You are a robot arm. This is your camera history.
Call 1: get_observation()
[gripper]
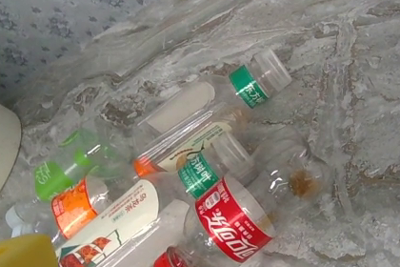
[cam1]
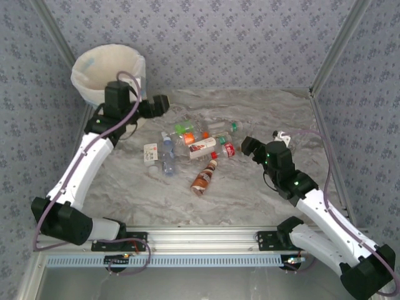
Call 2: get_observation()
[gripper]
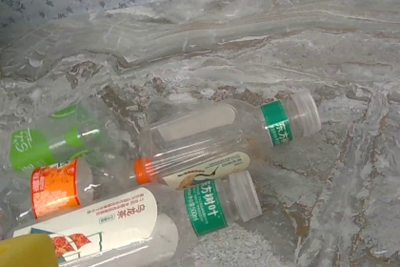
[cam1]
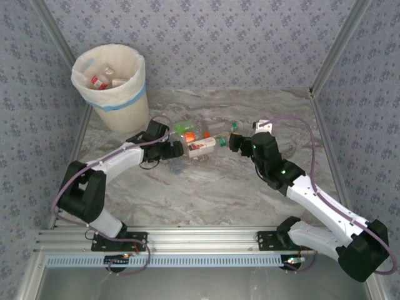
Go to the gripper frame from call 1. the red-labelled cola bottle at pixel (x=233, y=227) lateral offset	0.001 m left
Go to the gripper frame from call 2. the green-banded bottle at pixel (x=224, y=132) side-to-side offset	0.010 m left
